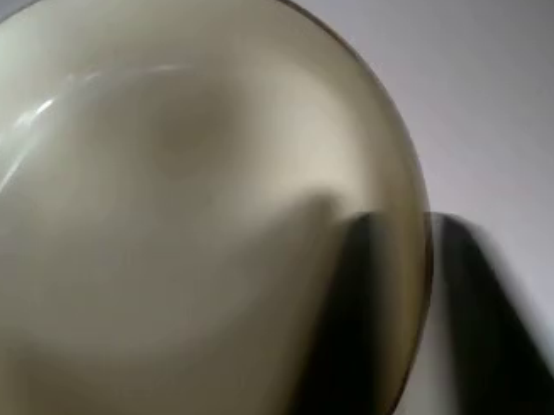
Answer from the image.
Q1. Looking at this photo, what's the depth of the spot at pixel column 95, row 9?
(A) 7.8 centimetres
(B) 16.1 centimetres
(C) 67.8 centimetres
(D) 33.0 centimetres
A1. (B) 16.1 centimetres

Q2. need distance the spot at pixel column 410, row 114 to the spot at pixel column 95, row 9
(A) 8.8 centimetres
(B) 6.2 centimetres
(C) 12.6 centimetres
A2. (A) 8.8 centimetres

Q3. What is the Euclidean distance between the spot at pixel column 253, row 285 and the spot at pixel column 542, row 227?
(A) 7.7 centimetres
(B) 12.8 centimetres
A3. (A) 7.7 centimetres

Q4. Q: distance between the spot at pixel column 271, row 51 and the spot at pixel column 288, row 65?
A4. 0.6 centimetres.

Q5. I need to know which is nearer the camera, the spot at pixel column 542, row 227 or the spot at pixel column 153, row 11.
(A) the spot at pixel column 153, row 11
(B) the spot at pixel column 542, row 227
A5. (B) the spot at pixel column 542, row 227

Q6. Tell me how far into the scene the spot at pixel column 288, row 65 sits, measured from the camera.
(A) 15.2 centimetres
(B) 9.0 centimetres
A6. (A) 15.2 centimetres

Q7. distance from camera to the spot at pixel column 271, row 51?
(A) 15.3 centimetres
(B) 10.0 centimetres
A7. (A) 15.3 centimetres

